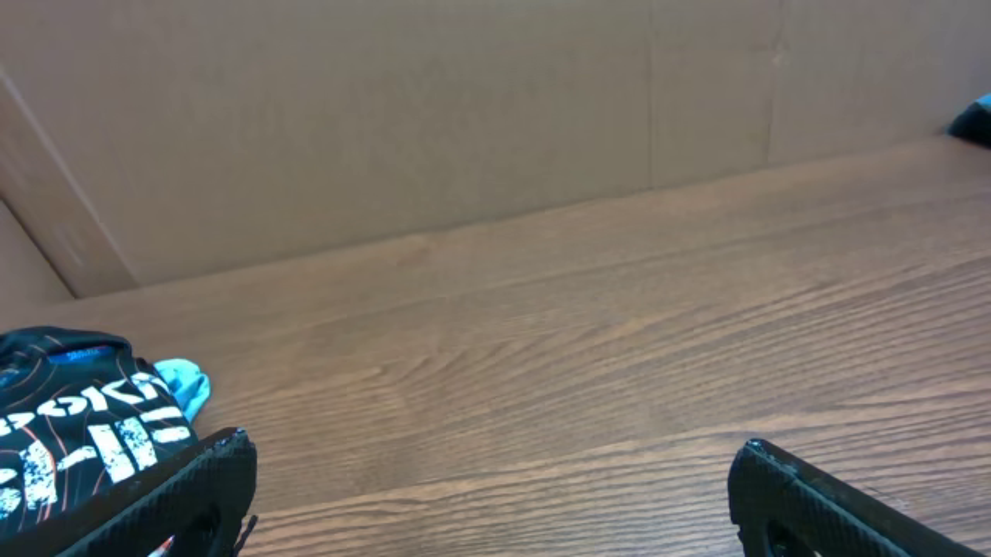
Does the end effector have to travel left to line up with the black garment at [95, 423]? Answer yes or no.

yes

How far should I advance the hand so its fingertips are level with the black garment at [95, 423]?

6.4 inches

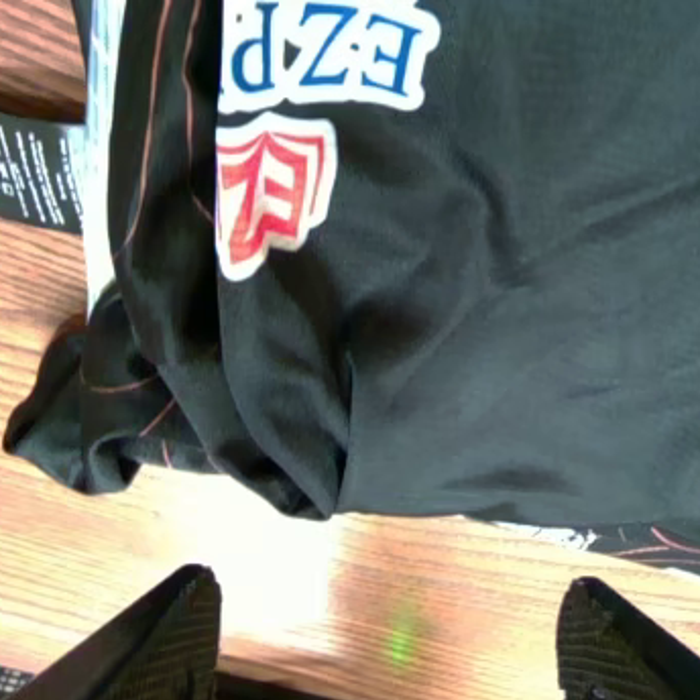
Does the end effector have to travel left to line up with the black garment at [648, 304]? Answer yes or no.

no

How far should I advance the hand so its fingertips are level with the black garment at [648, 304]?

2.7 inches

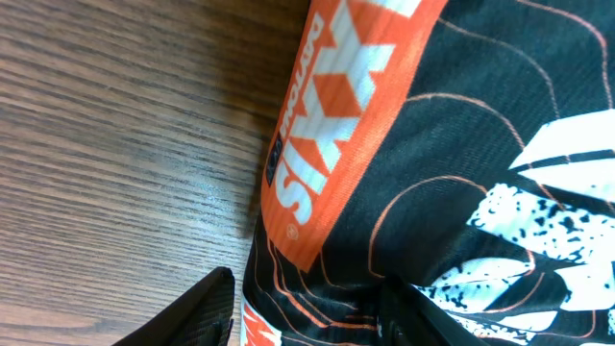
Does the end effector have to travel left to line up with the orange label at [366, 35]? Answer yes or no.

no

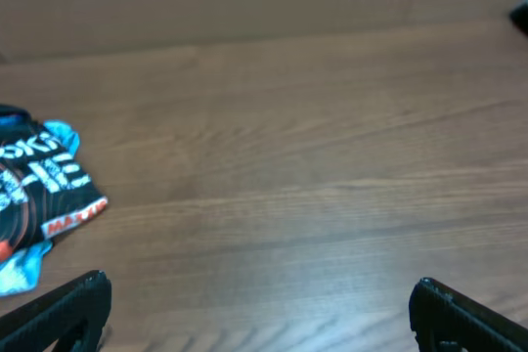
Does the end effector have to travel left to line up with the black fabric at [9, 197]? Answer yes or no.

yes

